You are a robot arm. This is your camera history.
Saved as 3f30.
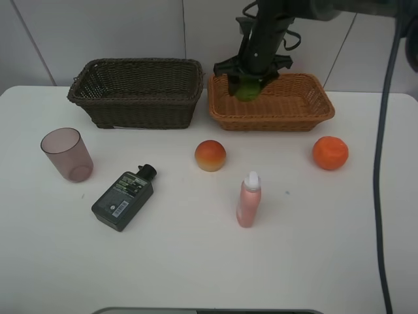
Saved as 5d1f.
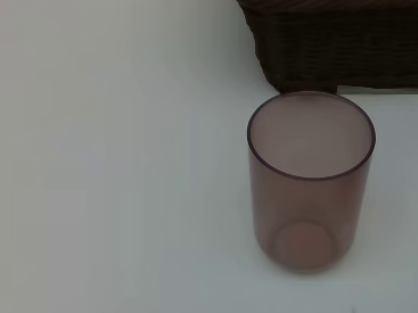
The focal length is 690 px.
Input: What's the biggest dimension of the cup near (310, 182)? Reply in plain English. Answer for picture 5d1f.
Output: 4.3 in, roughly.
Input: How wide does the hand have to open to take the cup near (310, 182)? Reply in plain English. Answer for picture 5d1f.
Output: Just about 2.6 in.
